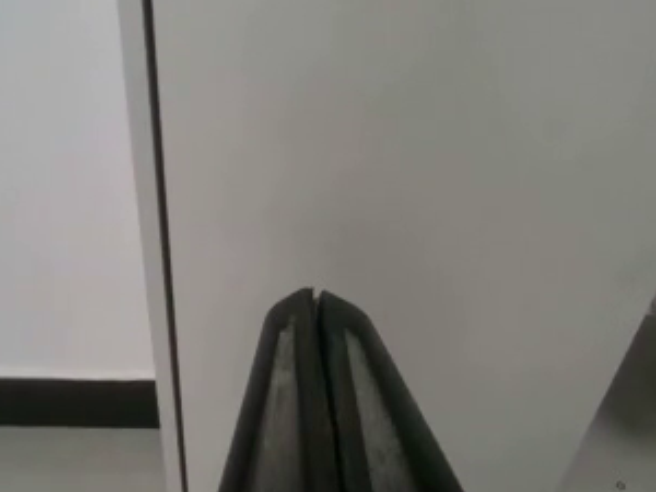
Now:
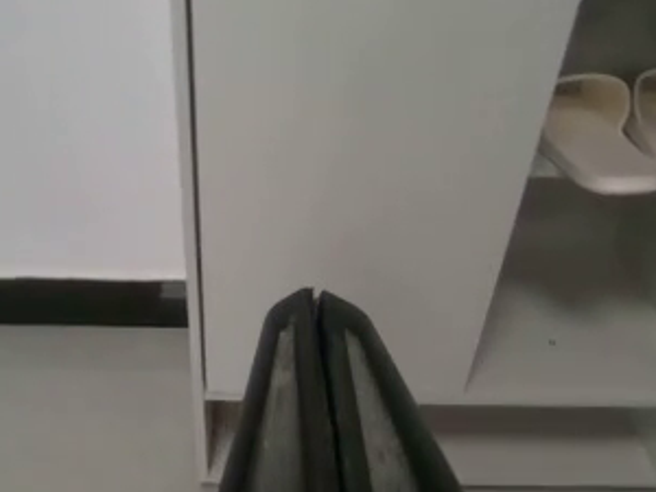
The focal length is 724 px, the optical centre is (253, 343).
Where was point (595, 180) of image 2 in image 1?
out of view
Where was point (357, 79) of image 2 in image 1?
[392, 233]
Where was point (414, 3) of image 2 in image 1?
[482, 133]
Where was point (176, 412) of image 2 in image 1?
out of view
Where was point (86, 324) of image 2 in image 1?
[52, 428]
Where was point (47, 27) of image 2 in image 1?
out of view
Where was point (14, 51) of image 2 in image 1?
out of view
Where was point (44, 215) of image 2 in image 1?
out of view
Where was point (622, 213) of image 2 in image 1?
out of view
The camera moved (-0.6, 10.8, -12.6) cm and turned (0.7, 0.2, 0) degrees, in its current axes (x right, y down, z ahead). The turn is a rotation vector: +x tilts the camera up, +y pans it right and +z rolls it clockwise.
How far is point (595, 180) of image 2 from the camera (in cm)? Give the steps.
Same point in image 1: out of view, so can't triangulate
Estimated depth ≈ 47.1 cm
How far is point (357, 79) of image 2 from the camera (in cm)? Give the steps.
Same point in image 1: (392, 233)
Lens distortion: small
With the camera's turn undone = (392, 233) rotated by (-0.7, -0.2, 0) degrees = (389, 242)
Disparity in y = 242 - 79 = 163 px
Pixels from centre = 242 - 343 = -101 px
Depth = (focal length · move down - pixels from centre · move ahead) / disparity = (724 · 10.8 - (-101) · (-12.6)) / 163 = (7819.2 - 1272.6) / 163 = 6546.6 / 163 = 40.2 cm
